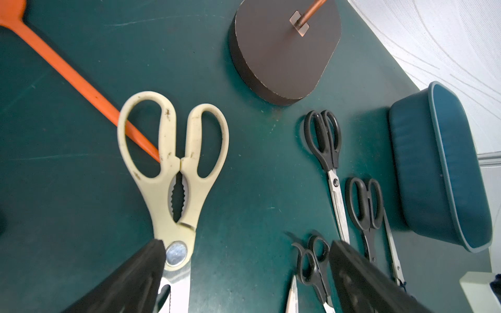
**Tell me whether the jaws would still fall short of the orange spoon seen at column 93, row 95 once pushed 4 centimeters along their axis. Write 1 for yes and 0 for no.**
1

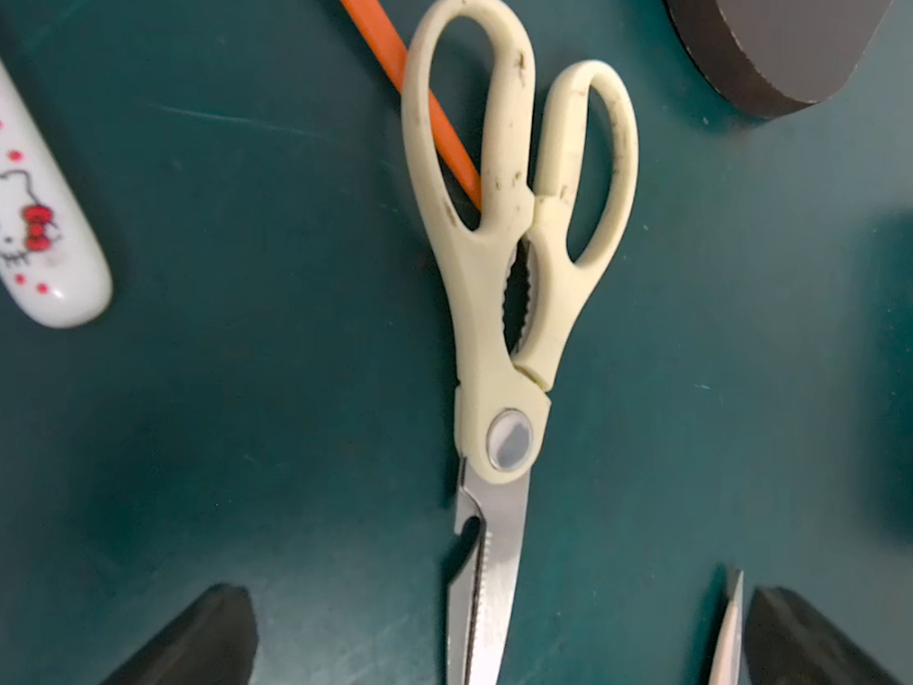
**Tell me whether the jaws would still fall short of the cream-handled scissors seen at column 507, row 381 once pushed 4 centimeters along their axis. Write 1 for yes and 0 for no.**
1

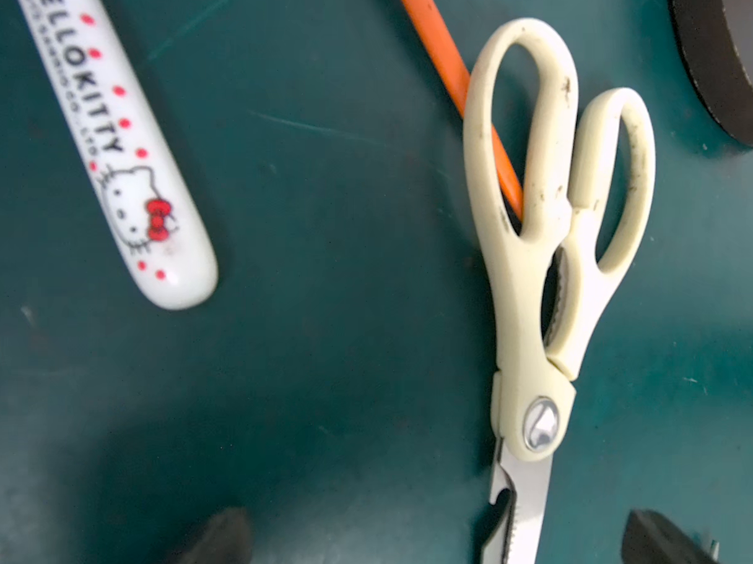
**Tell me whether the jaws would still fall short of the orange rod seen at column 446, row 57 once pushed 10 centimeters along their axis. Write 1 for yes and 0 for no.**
0

